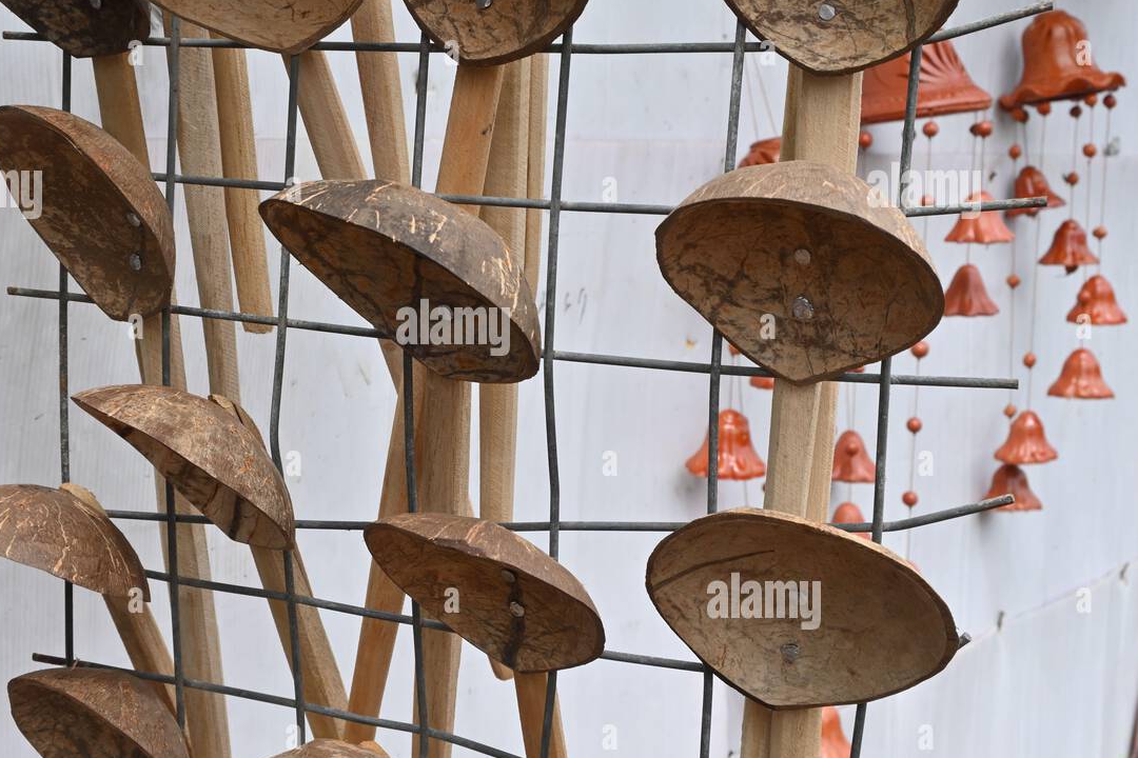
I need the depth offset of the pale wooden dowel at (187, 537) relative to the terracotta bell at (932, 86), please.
Approximately -45.4 cm
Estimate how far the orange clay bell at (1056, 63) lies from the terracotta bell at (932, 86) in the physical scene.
Approximately 16.6 cm
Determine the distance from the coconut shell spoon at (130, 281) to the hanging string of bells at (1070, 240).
Approximately 89.1 cm
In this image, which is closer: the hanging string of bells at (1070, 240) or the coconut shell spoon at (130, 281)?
The coconut shell spoon
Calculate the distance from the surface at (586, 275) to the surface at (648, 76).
Approximately 12.3 cm
